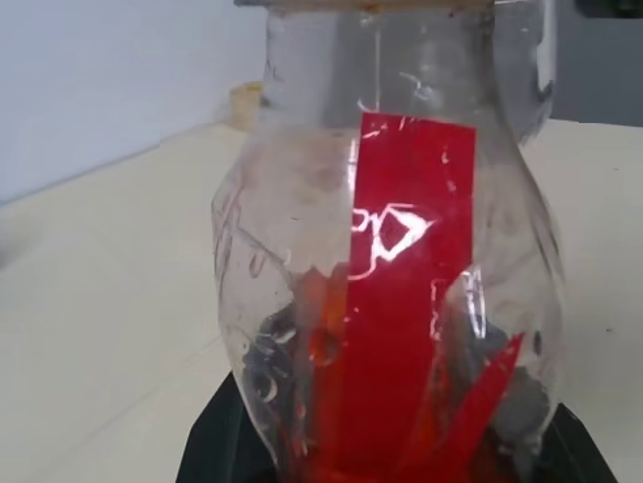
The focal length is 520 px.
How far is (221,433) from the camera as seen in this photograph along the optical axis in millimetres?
65

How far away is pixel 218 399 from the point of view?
7.0 centimetres

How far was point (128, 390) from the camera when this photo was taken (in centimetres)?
28.8

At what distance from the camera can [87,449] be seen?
253 millimetres

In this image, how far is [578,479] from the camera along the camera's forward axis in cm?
6.1

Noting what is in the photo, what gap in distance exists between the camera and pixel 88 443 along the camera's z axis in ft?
0.841

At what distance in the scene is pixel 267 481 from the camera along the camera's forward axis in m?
0.060

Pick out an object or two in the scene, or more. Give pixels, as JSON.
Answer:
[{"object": "bottle", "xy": [394, 283]}]
